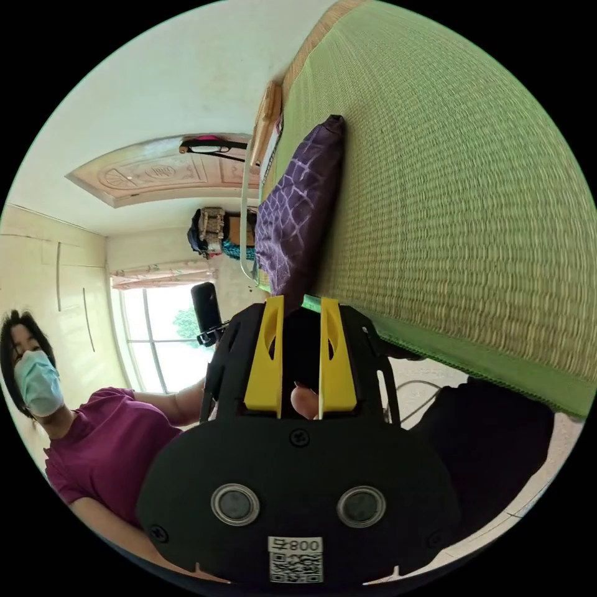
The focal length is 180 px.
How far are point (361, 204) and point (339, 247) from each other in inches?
2.63

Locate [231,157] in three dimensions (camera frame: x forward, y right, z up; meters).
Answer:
(1.114, -0.608, 1.254)

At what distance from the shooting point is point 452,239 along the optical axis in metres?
0.095

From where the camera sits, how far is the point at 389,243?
0.153 meters

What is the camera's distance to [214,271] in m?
3.195

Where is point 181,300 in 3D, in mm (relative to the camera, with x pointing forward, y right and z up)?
(3298, -2631, 84)

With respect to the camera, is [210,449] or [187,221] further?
[187,221]

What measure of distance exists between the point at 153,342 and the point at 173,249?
2236mm

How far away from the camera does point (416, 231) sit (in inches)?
4.88

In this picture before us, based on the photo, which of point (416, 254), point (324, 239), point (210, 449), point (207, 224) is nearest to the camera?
point (210, 449)

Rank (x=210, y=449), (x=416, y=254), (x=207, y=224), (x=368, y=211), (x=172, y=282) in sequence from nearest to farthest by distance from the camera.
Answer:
1. (x=210, y=449)
2. (x=416, y=254)
3. (x=368, y=211)
4. (x=207, y=224)
5. (x=172, y=282)

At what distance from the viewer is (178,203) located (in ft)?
6.386

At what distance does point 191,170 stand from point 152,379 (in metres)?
4.593

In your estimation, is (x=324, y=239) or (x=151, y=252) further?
(x=151, y=252)

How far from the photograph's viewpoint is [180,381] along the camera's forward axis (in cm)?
357.1

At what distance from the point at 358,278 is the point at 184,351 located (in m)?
4.558

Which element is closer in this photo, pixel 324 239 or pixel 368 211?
pixel 368 211

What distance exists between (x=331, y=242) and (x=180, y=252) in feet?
12.241

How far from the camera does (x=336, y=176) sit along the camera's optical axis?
221mm

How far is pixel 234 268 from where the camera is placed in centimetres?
339.9

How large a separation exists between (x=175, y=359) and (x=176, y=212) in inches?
128.43

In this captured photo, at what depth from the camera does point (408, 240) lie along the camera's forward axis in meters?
0.133

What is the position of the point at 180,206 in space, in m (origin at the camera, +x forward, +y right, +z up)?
(2.038, -1.841, 1.478)
